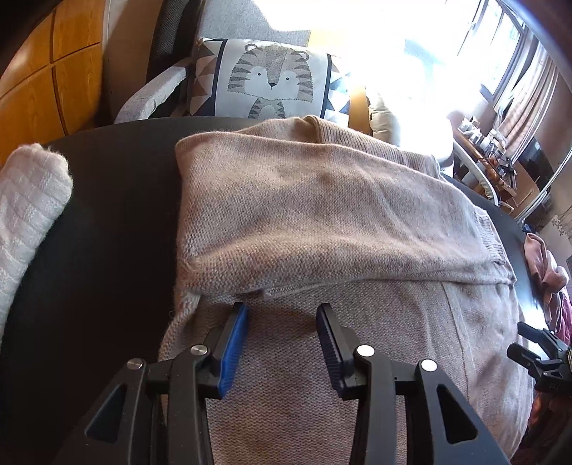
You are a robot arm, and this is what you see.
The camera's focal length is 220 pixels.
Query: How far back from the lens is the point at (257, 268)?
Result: 11.3cm from the camera.
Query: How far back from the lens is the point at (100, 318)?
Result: 10.0cm from the camera.
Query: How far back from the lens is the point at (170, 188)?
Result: 16.8cm from the camera.
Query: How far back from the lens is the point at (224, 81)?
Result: 46.9cm from the camera.
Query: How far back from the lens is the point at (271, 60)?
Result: 45.8cm from the camera.
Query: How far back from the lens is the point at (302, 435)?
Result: 8.3cm from the camera.
